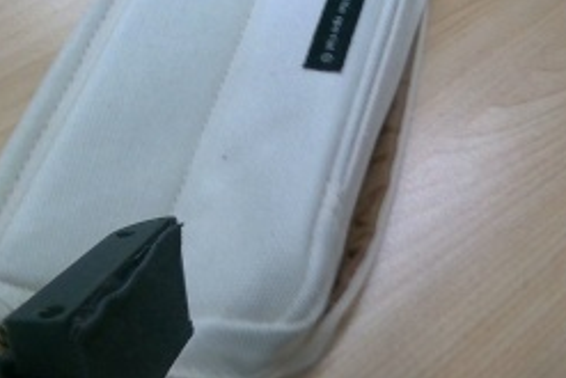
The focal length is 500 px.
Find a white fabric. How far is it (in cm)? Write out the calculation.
Position in the image: (182, 124)
Opposite edges: (29, 108), (353, 201)
Apparent size = √((353 − 29)² + (201 − 108)²) = 337 px
True size ≈ 12.7 cm
Depth = focal length × true size / apparent size = 500 × 12.7 / 337 = 18.8 cm
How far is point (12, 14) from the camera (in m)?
0.203
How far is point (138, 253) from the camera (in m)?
0.085
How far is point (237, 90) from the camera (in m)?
0.190
